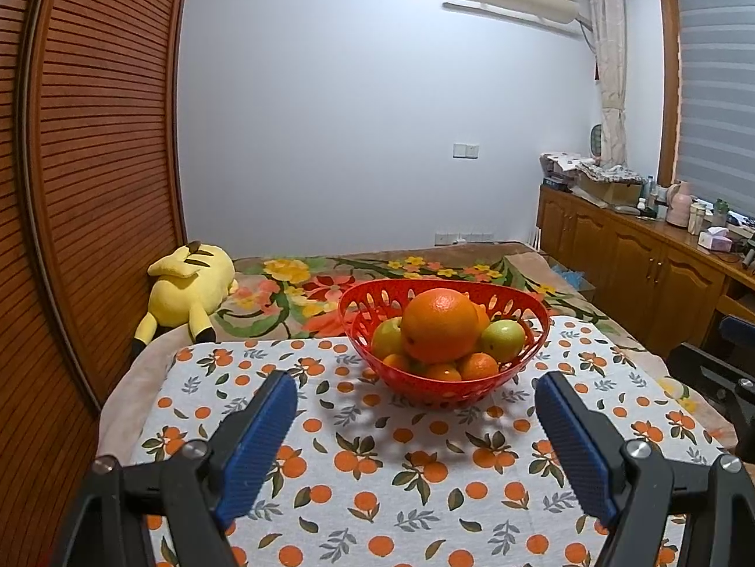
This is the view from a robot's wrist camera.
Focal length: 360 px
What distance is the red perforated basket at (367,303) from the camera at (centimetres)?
47.4 cm

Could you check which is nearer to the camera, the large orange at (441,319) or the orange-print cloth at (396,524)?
the orange-print cloth

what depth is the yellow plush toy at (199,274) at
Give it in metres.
0.947 m

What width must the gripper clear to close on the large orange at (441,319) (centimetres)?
8.0 cm

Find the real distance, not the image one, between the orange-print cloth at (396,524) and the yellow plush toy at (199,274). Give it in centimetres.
97.2 cm

